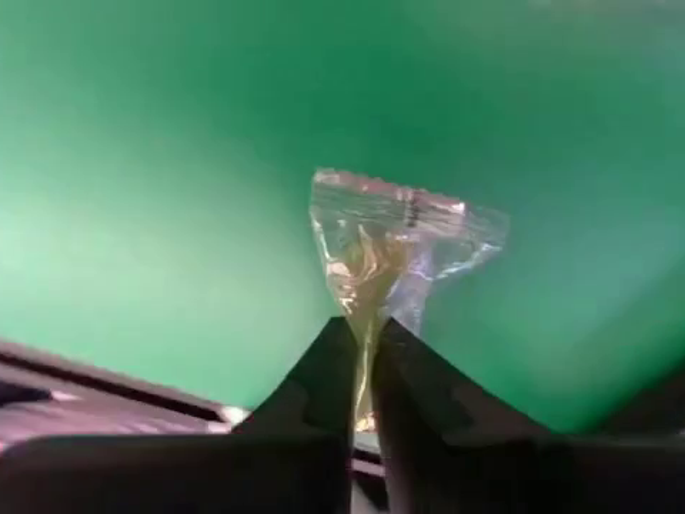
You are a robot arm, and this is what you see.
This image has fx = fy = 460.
Input: I'd like to know the distance between the surface at (x=270, y=24) and the surface at (x=333, y=326).
[a] 0.056 metres
[b] 0.105 metres
Output: [a]
Input: What's the distance to the surface at (x=167, y=42) from the camera position?
[a] 0.350 metres
[b] 0.078 metres
[c] 0.166 metres
Output: [b]
Input: From this vantage point, how far off is the surface at (x=119, y=294)?
[a] 0.220 metres
[b] 0.114 metres
Output: [b]
Input: What's the depth to the surface at (x=170, y=471)?
[a] 0.059 metres
[b] 0.034 metres
Output: [b]
